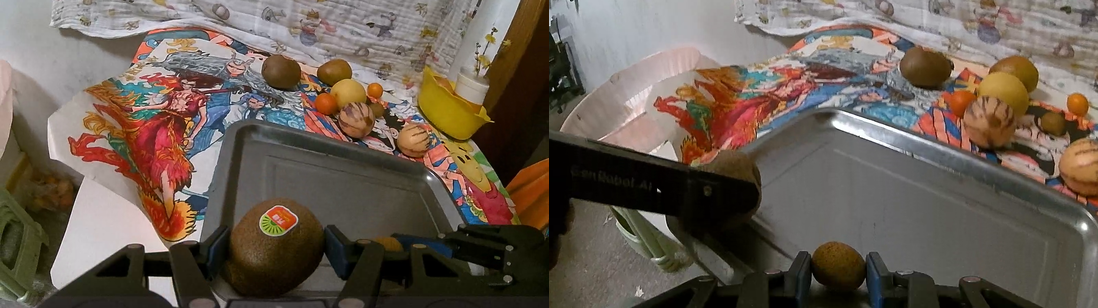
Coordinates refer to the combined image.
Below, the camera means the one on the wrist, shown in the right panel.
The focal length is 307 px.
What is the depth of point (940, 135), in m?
0.29
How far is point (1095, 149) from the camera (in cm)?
19.5
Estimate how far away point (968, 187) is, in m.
0.23
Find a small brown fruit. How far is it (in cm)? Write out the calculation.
Pixel: (838, 265)
Opposite edges: (815, 249), (861, 284)
Size in pixels = sqrt((861 - 815)^2 + (284 - 249)^2) = 58 px
Actual size: about 2.7 cm
Distance from the camera = focal length * actual size / size in pixels = 307 * 2.7 / 58 = 14.3 cm
